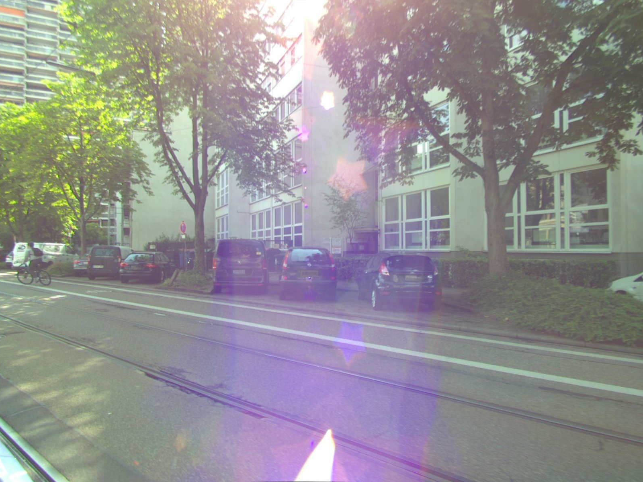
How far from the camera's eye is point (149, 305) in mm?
10914

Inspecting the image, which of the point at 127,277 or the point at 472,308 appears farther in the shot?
the point at 127,277

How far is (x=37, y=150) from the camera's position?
22705 millimetres

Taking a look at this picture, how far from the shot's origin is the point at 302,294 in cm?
1198

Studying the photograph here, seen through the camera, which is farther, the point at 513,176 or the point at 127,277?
the point at 127,277

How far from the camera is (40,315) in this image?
8.84m

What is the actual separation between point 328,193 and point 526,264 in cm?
1192

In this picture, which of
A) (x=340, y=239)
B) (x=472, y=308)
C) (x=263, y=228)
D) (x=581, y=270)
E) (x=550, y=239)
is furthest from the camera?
(x=263, y=228)

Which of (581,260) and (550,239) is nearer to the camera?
(581,260)

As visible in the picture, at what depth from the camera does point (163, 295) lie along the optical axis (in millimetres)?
13291

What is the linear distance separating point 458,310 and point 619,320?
3.70 meters

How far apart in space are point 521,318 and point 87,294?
1343 cm

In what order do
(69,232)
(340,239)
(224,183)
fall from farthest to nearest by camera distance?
(69,232)
(224,183)
(340,239)

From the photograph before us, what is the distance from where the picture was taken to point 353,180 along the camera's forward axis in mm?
23959

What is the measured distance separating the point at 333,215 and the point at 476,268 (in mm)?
9779

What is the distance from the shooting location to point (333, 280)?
11391mm

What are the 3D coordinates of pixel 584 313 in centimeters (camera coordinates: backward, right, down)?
(-722, 459, 123)

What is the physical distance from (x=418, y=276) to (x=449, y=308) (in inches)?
63.9

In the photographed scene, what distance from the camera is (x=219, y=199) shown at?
3510 centimetres

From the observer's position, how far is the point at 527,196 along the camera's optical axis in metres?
16.6

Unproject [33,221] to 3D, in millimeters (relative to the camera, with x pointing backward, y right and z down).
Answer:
(-37978, -28171, -1838)

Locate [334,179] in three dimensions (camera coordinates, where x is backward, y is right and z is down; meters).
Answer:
(-20.35, 0.66, -3.03)

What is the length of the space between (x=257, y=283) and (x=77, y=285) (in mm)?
9892
